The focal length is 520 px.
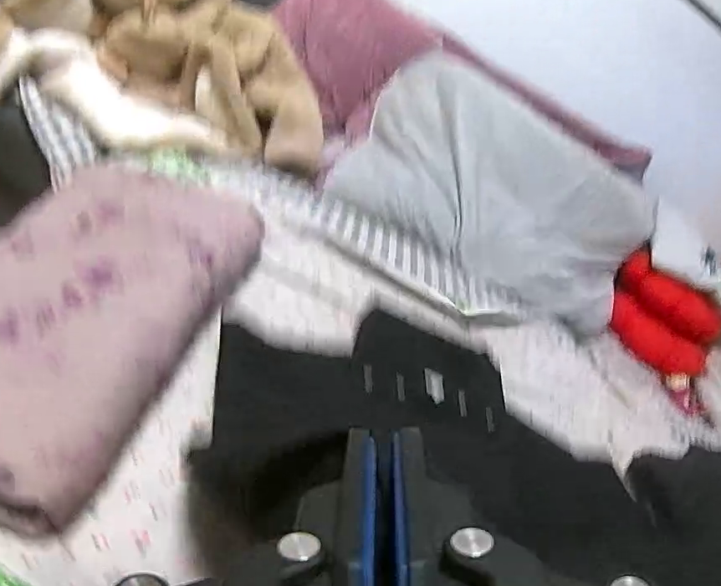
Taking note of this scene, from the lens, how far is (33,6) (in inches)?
28.61

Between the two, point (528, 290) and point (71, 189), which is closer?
point (71, 189)

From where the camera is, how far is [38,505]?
0.975ft

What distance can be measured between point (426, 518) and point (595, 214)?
130.1 cm

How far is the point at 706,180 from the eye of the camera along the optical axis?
4.667 ft

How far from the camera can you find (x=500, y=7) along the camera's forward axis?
124.2cm

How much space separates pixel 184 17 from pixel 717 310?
152.5 centimetres

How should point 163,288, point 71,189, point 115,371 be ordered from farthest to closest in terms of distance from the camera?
1. point 71,189
2. point 163,288
3. point 115,371

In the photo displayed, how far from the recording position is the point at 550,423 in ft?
2.69

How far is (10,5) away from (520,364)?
1191 millimetres

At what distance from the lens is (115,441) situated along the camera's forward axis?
391 millimetres

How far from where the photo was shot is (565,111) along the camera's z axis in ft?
4.24

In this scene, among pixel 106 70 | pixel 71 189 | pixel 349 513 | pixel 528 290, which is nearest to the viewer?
pixel 349 513

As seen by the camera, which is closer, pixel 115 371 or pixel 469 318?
pixel 115 371

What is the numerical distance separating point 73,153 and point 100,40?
28.1 cm

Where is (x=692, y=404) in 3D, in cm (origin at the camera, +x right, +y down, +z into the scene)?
(83.4, 27.3, 107.3)

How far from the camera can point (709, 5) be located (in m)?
1.15

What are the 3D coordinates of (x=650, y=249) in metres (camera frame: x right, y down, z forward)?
(0.792, -0.127, 1.249)

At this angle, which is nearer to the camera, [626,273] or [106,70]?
[106,70]

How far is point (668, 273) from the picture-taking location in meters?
1.19

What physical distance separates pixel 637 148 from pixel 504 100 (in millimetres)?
527

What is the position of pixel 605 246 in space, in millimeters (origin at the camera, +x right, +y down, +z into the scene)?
(638, -127, 1230)

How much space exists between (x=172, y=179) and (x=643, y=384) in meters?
1.10
